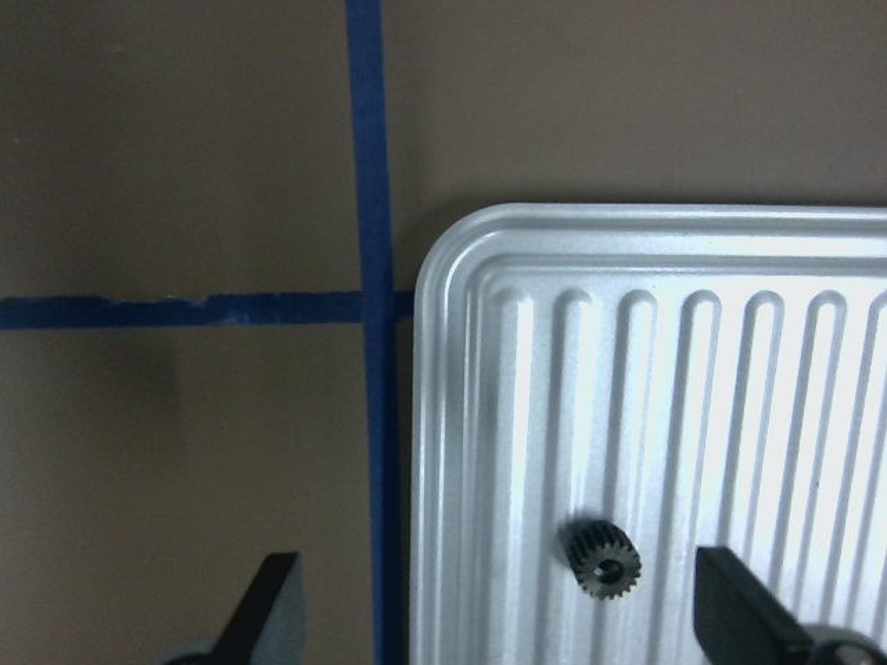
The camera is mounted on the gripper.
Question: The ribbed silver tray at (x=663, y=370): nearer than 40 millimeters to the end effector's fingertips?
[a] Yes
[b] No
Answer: [b] No

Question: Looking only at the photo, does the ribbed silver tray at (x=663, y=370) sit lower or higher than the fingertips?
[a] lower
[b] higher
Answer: [b] higher

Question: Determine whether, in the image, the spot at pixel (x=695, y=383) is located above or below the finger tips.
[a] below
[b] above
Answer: [b] above

